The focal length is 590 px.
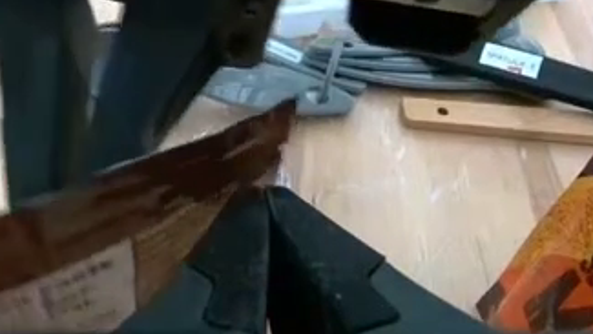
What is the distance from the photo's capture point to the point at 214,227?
0.09 meters

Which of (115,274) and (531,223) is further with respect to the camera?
(531,223)

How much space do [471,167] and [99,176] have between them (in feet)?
0.64

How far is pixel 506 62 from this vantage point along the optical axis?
28.3 centimetres

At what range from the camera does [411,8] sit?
0.539 feet

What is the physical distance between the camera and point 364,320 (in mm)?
64

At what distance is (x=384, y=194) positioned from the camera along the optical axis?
24.8 cm

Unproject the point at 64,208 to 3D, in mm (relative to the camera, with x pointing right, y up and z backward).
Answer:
(-40, -7, -99)

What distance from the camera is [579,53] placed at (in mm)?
326

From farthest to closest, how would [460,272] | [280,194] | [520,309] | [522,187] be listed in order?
[522,187], [460,272], [520,309], [280,194]

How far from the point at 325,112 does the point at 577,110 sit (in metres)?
0.12

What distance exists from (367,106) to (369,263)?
8.17 inches

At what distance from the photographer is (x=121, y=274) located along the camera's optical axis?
10.8cm

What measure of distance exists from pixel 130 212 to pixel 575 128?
0.764ft

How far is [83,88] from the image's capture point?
121 millimetres

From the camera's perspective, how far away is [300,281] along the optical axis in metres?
0.08

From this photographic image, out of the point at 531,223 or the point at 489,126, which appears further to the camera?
the point at 489,126

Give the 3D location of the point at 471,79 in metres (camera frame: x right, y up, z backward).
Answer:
(0.079, 0.041, -0.286)

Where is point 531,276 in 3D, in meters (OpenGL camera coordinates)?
(0.064, -0.030, -0.179)

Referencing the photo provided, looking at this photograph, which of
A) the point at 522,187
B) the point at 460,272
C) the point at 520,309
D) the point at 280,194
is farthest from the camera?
the point at 522,187

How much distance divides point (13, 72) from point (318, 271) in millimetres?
75

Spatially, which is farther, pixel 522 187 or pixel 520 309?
pixel 522 187
